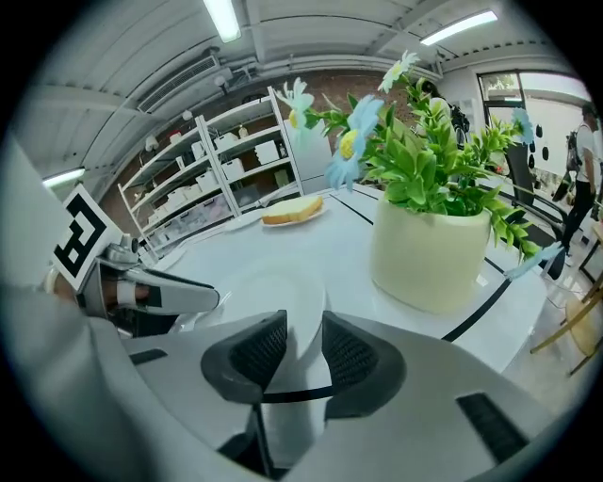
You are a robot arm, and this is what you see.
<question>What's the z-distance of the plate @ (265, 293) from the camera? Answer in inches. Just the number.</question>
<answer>5.6</answer>
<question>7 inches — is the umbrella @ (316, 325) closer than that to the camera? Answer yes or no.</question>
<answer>can't see any umbrella</answer>
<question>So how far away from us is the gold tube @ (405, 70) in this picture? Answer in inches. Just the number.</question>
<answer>not in this picture</answer>
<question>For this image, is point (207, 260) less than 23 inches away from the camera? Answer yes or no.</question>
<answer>yes</answer>
